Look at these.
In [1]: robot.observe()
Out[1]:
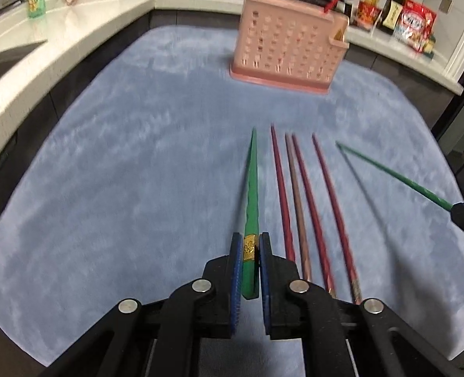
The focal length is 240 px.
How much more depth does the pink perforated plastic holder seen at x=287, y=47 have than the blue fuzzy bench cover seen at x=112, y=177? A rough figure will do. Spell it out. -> Nine centimetres
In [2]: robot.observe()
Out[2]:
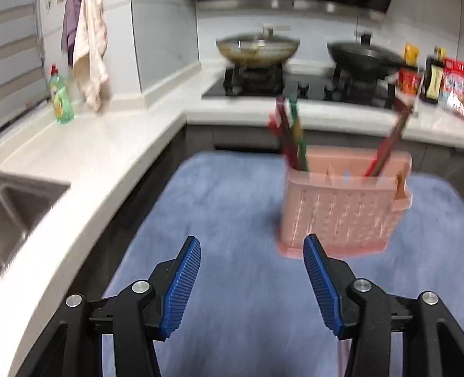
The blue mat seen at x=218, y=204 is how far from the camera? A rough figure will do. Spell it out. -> Forty-four centimetres
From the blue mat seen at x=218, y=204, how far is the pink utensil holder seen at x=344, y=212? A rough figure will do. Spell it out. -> Twenty-three centimetres
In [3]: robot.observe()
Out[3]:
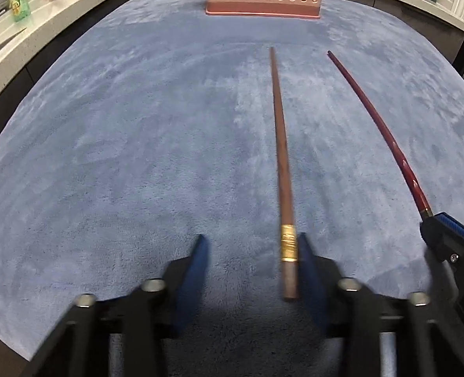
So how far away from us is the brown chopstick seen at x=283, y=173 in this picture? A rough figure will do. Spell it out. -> Fifteen centimetres
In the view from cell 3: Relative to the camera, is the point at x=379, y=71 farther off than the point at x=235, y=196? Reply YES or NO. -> YES
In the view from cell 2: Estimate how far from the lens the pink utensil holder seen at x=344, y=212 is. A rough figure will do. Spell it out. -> Twenty-eight centimetres
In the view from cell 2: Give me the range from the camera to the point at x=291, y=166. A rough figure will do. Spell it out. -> Twenty-six centimetres
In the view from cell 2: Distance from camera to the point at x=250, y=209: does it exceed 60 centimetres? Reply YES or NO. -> NO
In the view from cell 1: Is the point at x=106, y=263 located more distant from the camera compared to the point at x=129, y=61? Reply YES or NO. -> NO
